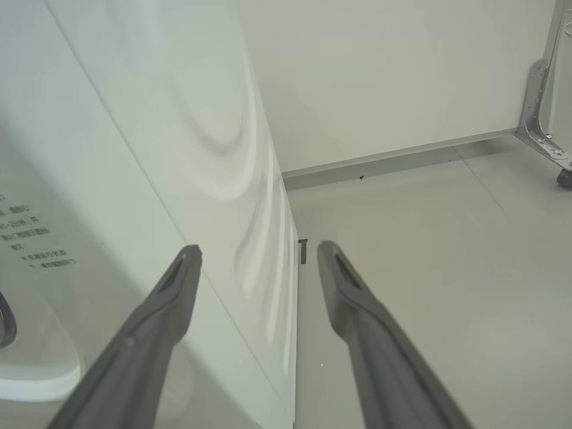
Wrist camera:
How far do you reckon the spot at (30, 182) is from the spot at (534, 208)? Give it in millimeters. 840 mm
Of the spot at (117, 89) and the spot at (534, 208), which one is farther from the camera? The spot at (534, 208)
Depth reading at the spot at (324, 130)? Give it in millimeters. 751 mm
